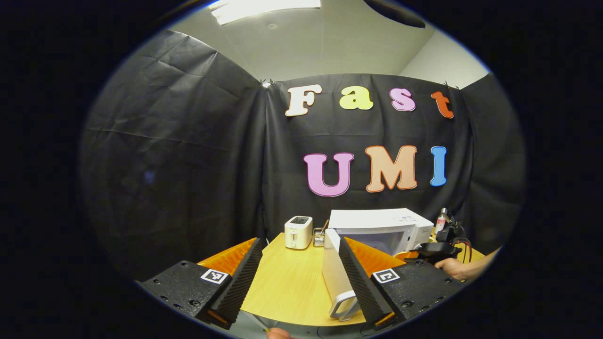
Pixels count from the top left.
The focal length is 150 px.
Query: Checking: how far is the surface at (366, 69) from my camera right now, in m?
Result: 0.850 m.
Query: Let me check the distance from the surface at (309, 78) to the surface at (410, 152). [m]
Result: 1.029 m.
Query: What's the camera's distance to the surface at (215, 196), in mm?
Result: 641 mm.
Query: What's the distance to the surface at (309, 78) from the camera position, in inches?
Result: 41.3 in.
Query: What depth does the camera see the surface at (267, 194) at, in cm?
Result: 106.1 cm.
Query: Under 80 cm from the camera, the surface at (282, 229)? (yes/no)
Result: No.
